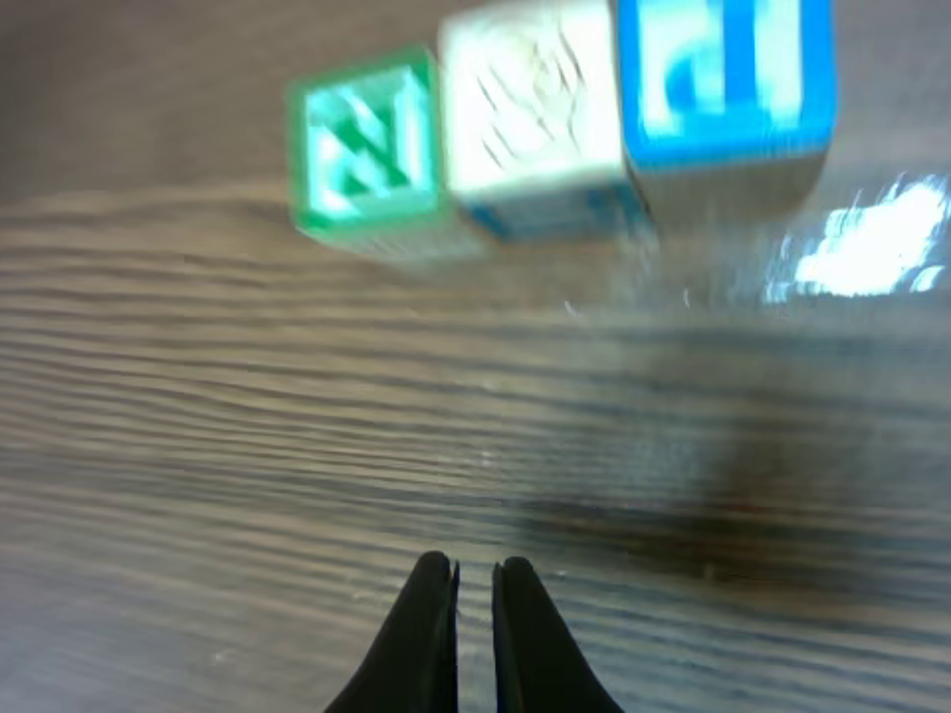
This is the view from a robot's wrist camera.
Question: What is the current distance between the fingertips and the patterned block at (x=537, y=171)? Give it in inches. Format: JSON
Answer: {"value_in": 2.6}

